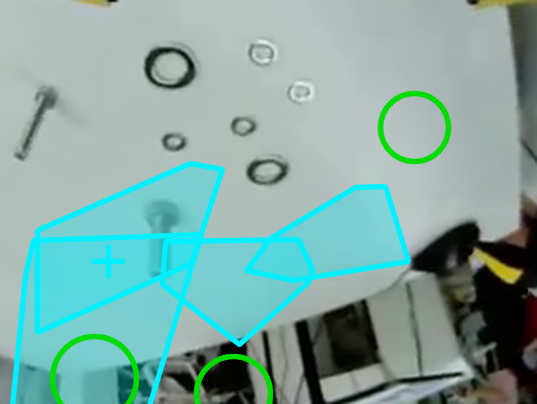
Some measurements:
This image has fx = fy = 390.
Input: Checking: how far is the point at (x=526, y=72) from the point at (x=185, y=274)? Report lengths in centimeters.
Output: roughly 43.5 cm
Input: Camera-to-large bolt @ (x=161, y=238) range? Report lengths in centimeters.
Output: roughly 33.1 cm
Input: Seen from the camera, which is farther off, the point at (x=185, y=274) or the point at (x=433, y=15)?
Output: the point at (x=185, y=274)
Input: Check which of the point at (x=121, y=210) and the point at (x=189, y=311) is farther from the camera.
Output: the point at (x=189, y=311)
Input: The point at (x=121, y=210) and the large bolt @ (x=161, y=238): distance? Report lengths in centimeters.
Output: roughly 5.6 cm
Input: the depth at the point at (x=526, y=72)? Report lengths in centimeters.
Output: roughly 26.7 cm
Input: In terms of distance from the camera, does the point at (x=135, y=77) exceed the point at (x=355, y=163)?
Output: no
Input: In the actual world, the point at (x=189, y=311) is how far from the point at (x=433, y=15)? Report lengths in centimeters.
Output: roughly 51.4 cm
